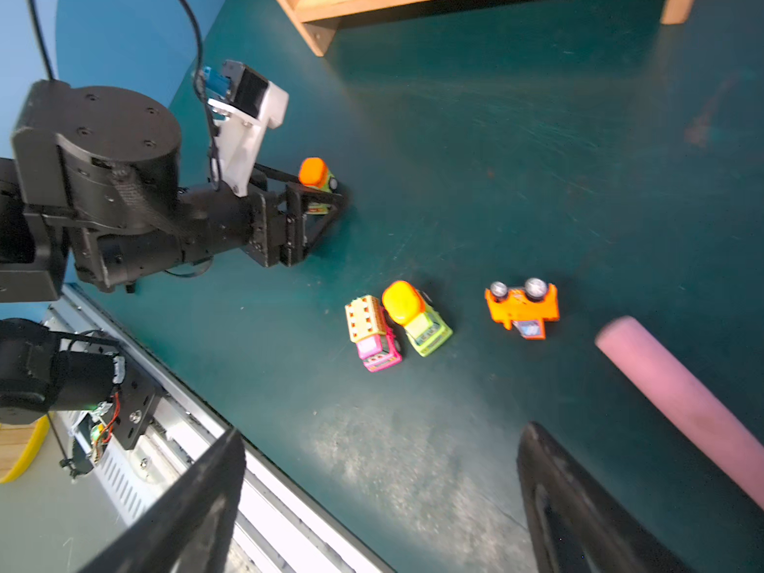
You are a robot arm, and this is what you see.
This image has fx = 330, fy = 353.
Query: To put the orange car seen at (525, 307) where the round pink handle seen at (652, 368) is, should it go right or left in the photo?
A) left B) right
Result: B) right
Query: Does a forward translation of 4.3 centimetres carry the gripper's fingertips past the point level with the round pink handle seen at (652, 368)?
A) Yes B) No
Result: B) No
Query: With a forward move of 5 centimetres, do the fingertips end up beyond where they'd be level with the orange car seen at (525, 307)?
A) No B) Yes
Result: A) No
